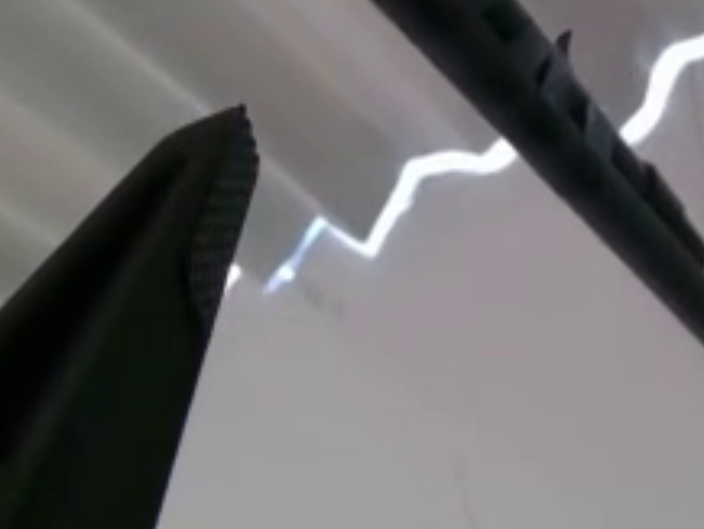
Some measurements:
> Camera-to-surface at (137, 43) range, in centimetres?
116.4 cm
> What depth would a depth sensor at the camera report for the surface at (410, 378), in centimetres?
118.5 cm
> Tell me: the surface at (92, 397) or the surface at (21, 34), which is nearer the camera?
the surface at (92, 397)
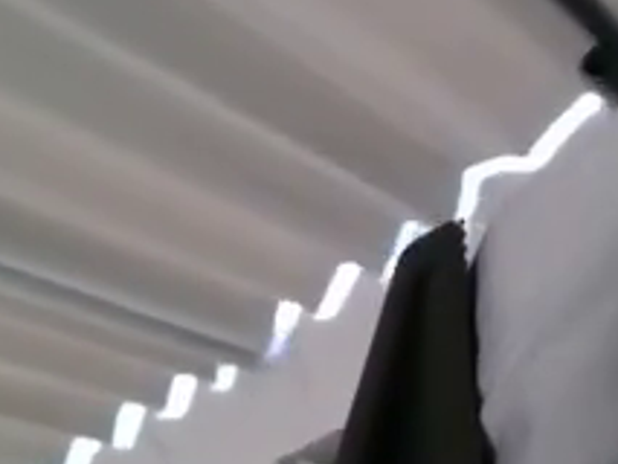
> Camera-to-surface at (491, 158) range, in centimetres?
154.7 cm
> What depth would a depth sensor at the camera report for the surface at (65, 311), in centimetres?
175.1 cm
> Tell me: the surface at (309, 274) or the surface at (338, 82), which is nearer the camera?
the surface at (338, 82)
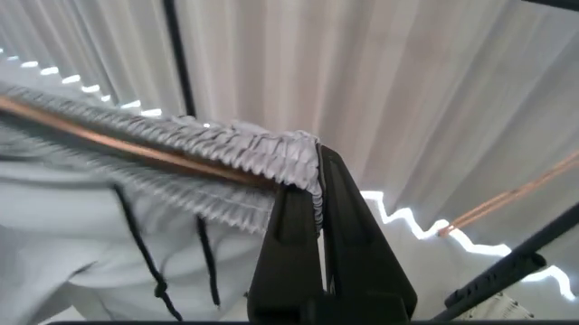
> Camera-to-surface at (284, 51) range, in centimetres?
113.2 cm
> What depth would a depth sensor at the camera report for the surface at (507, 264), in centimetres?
51.4 cm
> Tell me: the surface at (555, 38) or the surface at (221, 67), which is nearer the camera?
the surface at (555, 38)
